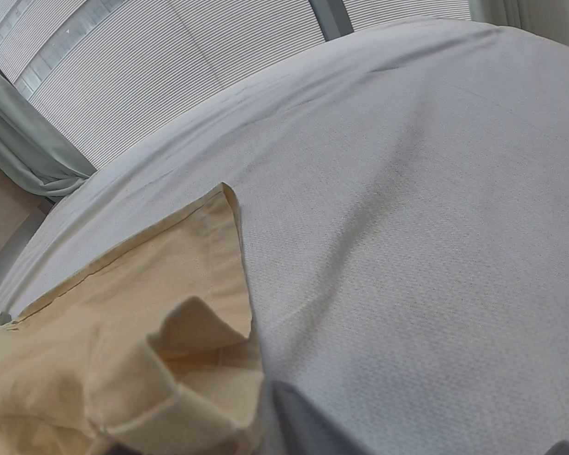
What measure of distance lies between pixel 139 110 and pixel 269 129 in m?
0.981

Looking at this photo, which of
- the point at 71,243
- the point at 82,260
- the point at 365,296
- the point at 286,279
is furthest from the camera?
the point at 71,243

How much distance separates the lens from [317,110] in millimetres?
286

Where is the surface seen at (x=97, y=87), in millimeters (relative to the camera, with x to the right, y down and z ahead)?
(-790, -668, 791)

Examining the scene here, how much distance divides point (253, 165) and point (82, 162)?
1.181 metres

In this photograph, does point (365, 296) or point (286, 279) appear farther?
point (286, 279)

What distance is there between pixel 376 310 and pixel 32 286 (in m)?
0.579

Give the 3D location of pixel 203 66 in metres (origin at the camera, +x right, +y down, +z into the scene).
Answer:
(-0.315, -0.706, 0.902)

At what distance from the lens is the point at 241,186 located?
0.715 feet

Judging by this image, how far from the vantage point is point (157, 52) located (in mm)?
807

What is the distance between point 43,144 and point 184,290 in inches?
48.84

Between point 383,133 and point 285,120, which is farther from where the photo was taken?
point 285,120

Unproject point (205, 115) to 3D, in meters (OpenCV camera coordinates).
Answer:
(-0.195, -0.300, 0.583)

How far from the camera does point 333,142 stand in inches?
8.43

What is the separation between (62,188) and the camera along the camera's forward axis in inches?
33.17

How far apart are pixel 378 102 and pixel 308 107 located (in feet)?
0.310

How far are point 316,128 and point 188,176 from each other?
0.166 m

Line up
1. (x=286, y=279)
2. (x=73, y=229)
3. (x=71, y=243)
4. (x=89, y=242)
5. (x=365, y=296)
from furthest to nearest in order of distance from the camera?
(x=73, y=229)
(x=71, y=243)
(x=89, y=242)
(x=286, y=279)
(x=365, y=296)

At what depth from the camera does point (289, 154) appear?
0.228 meters

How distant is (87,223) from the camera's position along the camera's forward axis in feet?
1.225

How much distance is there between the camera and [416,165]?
0.155 meters

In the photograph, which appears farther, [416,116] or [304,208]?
[416,116]

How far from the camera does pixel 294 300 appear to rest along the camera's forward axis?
11.6cm
